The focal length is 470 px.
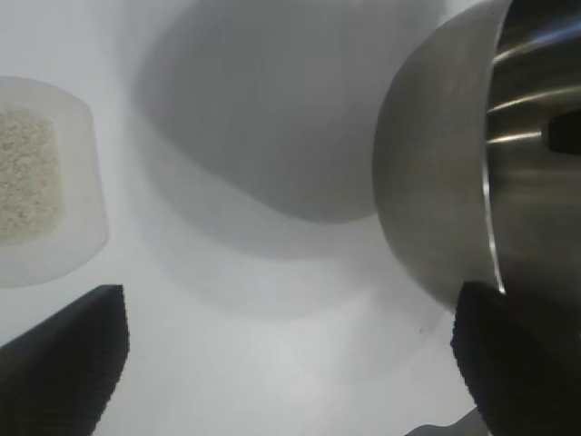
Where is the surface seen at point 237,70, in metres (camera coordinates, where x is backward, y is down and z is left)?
(-0.284, -0.083, 0.035)

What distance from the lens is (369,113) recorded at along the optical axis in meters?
0.336

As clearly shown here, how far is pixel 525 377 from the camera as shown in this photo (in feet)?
0.302

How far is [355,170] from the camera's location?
336 mm

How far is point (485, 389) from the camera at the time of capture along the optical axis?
108 mm

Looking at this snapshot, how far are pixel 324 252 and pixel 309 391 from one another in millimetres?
105

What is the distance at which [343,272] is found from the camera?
1.156ft

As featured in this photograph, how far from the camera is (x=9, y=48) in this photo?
220 millimetres

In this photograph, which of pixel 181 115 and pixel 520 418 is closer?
pixel 520 418

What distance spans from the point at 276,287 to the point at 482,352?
22.2 centimetres

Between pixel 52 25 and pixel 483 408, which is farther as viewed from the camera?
pixel 52 25

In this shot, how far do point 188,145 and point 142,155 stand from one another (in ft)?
0.091

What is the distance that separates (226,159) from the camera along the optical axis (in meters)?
0.290

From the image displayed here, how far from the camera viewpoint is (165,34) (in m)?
0.263

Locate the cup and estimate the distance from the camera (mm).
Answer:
(87, 195), 253 mm

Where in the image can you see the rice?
[28, 173]

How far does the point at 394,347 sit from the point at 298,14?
26.9 centimetres

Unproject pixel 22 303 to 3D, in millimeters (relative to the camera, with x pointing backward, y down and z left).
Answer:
(-239, 49, 138)

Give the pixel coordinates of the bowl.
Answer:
(436,182)
